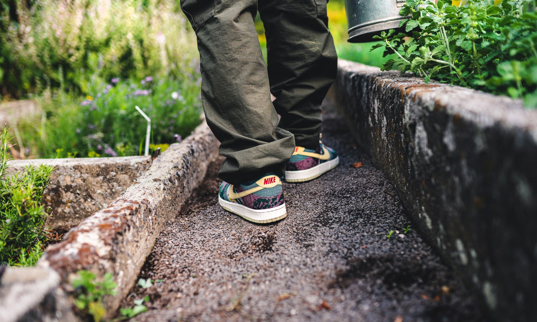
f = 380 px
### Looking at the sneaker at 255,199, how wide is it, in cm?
12.9 cm wide.

